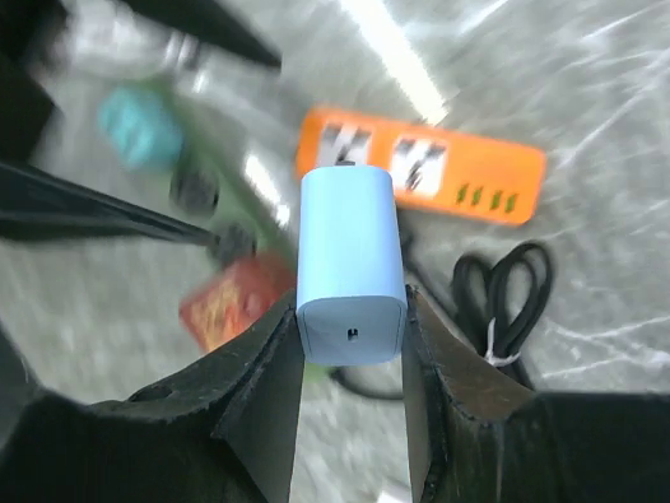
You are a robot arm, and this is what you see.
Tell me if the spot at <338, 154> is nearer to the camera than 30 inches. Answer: Yes
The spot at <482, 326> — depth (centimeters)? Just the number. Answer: 33.1
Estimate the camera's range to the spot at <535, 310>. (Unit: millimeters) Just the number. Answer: 320
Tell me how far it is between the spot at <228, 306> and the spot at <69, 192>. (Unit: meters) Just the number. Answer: 0.134
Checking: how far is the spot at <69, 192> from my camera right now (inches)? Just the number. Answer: 6.7
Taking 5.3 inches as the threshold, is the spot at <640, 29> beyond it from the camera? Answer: Yes
